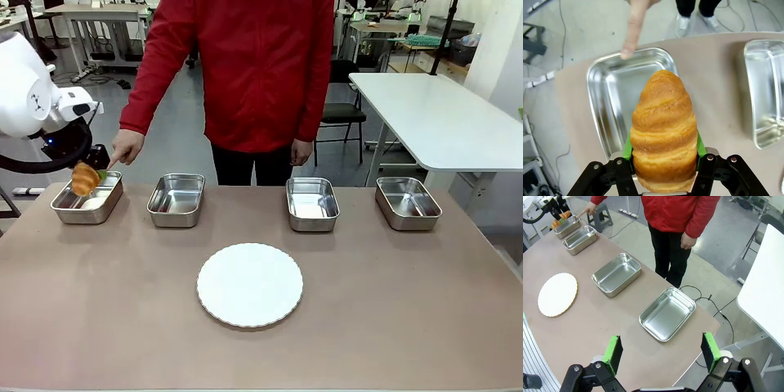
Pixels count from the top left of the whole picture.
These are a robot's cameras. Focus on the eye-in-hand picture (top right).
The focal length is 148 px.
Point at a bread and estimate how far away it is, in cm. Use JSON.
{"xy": [663, 131], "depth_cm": 9.9}
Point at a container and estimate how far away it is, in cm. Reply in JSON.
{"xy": [614, 93], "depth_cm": 24.9}
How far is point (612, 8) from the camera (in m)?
1.090
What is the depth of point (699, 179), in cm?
7.9
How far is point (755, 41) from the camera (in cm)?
18.1
